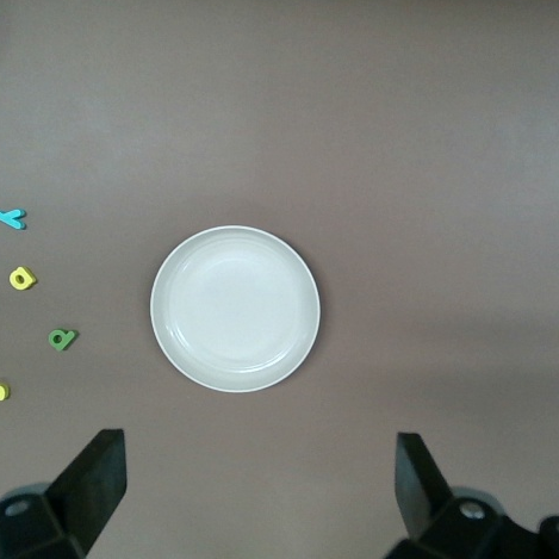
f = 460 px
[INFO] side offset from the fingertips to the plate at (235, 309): left: 5.8 cm
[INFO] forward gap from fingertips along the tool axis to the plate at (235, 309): 39.5 cm
